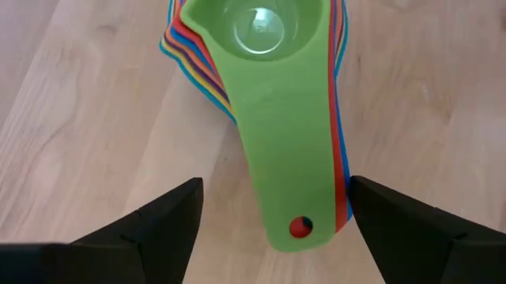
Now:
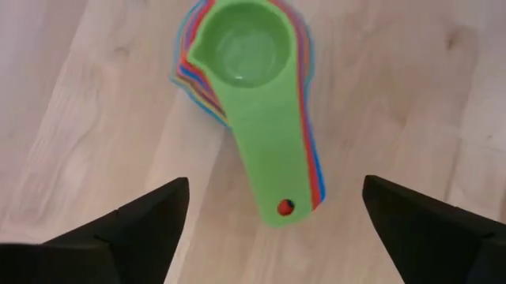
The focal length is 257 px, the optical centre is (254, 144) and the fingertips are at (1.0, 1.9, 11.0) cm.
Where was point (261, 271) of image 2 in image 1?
out of view
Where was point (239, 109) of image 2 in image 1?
[248, 88]
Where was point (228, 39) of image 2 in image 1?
out of view
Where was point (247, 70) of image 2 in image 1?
[260, 40]
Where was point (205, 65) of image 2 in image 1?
[203, 27]
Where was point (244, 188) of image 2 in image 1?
[249, 197]
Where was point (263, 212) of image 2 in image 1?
[271, 231]
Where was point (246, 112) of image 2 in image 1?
[256, 92]
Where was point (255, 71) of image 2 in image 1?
[272, 42]
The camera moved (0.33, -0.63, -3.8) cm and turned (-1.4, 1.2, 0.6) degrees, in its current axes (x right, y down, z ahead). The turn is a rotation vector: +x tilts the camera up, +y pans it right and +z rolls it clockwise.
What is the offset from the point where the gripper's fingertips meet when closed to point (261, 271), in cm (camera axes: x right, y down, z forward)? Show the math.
Match in image 1: out of view, so can't triangulate
Estimated depth ≈ 20.1 cm
Right of the camera = (x - centre x) · depth / focal length = (261 - 254) · 20.1 / 257 = 0.5 cm
Down from the camera = (y - centre y) · depth / focal length = (271 - 144) · 20.1 / 257 = 9.9 cm
Offset = (right, down, depth) - fingertips = (0.5, 9.9, 20.1) - (1.0, 1.9, 11.0) = (-0.5, 8.0, 9.1) cm
Would the fingertips close on that exact spot? no
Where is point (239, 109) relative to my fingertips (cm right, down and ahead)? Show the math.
Match in image 1: (248, 88)
Lens distortion: small
Without the rotation = (248, 88) rotated by (1.4, -1.2, -0.6) degrees = (242, 81)
Disparity in y = 81 - 109 = -28 px
Pixels from centre = 81 - 144 = -63 px
Depth = (focal length · move down - pixels from centre · move ahead) / disparity = (257 · (-0.63) - (-63) · (-3.8)) / (-28) = (-161.91 - 239.4) / (-28) = -401.31 / (-28) = 14.3 cm
Right of the camera = (x - centre x) · depth / focal length = (239 - 254) · 14.3 / 257 = -0.8 cm
Down from the camera = (y - centre y) · depth / focal length = (109 - 144) · 14.3 / 257 = -1.9 cm
Offset = (right, down, depth) - fingertips = (-0.8, -1.9, 14.3) - (1.0, 1.9, 11.0) = (-1.8, -3.8, 3.3) cm
Would the fingertips close on that exact spot? no
